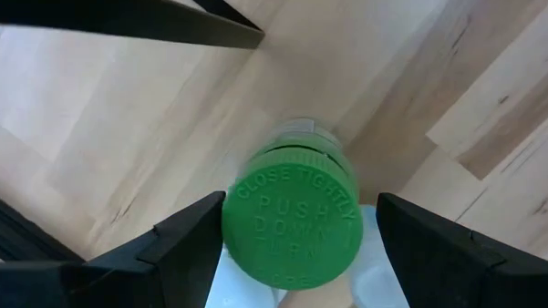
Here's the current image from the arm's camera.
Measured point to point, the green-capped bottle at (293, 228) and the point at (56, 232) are 22.0 cm apart.
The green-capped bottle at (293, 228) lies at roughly 9.1 cm from the camera.
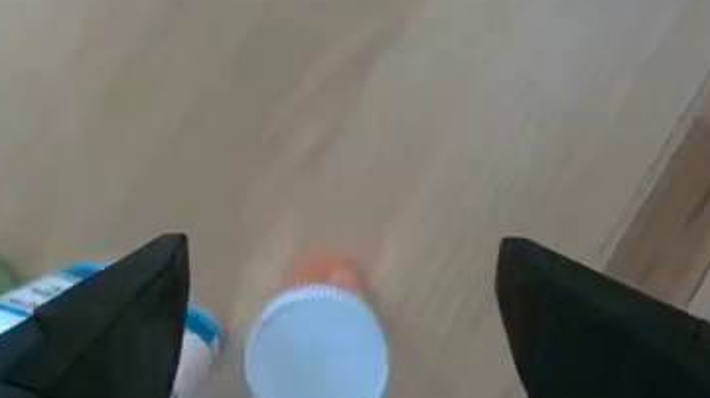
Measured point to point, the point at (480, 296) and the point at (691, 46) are 8.9 cm apart.
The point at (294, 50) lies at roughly 17.8 cm from the camera.
